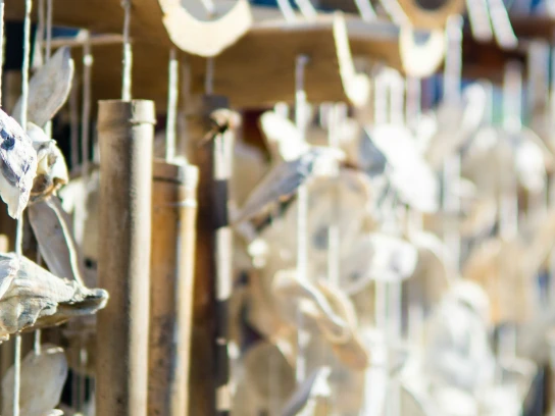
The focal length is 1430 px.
What is the longest dimension of the vertical white string at (171, 106)? (Unit: metres) 0.059 metres
What is the distance between the camera and the vertical white string at (171, 106)? (Unit: metres) 0.738 metres
